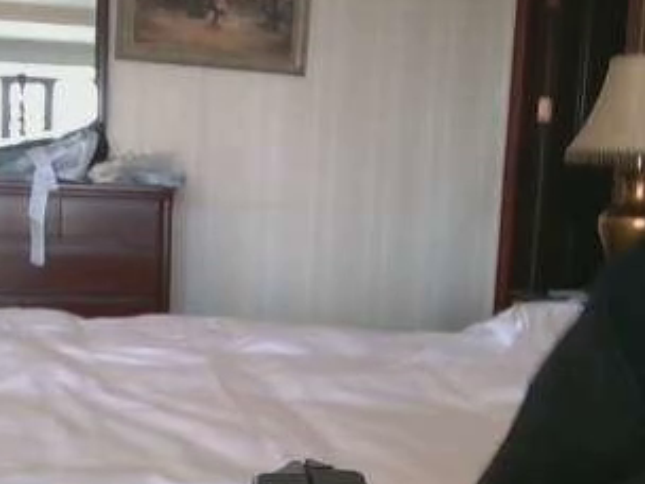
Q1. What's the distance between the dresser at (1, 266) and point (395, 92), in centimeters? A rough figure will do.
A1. ~185cm

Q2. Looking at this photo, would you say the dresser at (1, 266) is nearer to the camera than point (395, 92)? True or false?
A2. True

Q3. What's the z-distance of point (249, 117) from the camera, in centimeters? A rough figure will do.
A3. ~358cm

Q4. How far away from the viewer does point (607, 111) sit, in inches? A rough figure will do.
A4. ~102in

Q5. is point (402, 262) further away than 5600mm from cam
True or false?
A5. False

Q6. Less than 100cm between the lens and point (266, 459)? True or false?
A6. True

